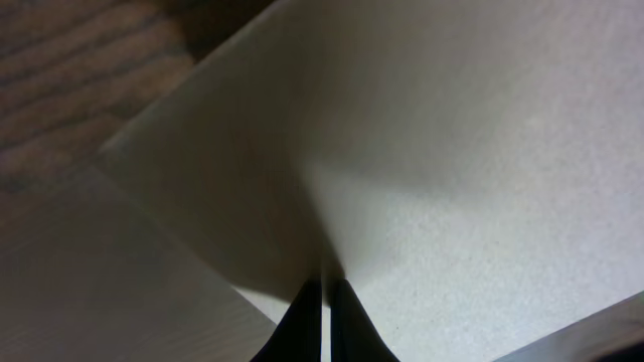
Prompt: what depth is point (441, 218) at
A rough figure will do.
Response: About 9 cm from the camera.

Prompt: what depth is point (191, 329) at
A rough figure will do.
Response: About 24 cm from the camera.

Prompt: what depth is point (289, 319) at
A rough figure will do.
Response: About 7 cm from the camera.

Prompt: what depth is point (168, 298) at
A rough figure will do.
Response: About 22 cm from the camera.

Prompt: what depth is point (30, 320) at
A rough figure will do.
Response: About 22 cm from the camera.

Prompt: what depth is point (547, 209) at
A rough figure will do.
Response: About 9 cm from the camera.

